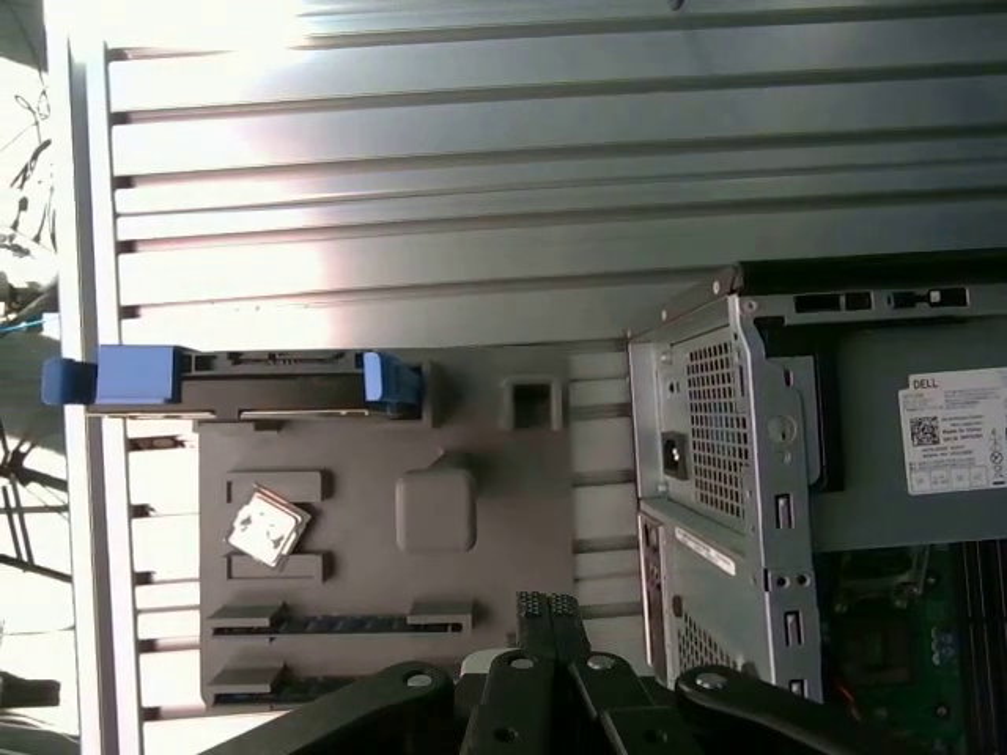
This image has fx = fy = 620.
Query: If a sonar at the camera pinged, whose echo would come back first, the disk at 268,386 or the small silver chip at 263,527? Answer in JSON.
Result: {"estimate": "the disk"}
Query: Rebuilding this photo as paper cutout layers, should the disk at 268,386 be placed in front of the small silver chip at 263,527? Answer in JSON.
Result: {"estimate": "yes"}
Query: Taking image rows numbered from the bottom, is the row of the small silver chip at 263,527 minus the row of the disk at 268,386 negative or positive? Answer in JSON.
Result: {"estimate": "negative"}
Query: To keep the disk at 268,386 in the shot while discarding one half, left or right, which half goes? Answer in JSON.
Result: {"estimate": "right"}
Query: To spot the disk at 268,386 near the beginning of an edge-to-edge sweep of the photo, should the sweep begin at the right or left edge? Answer in JSON.
Result: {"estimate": "left"}
Query: If the picture were mirrored top-to-bottom, would the disk at 268,386 then sit nearer the bottom edge than the small silver chip at 263,527? Answer in JSON.
Result: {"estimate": "yes"}
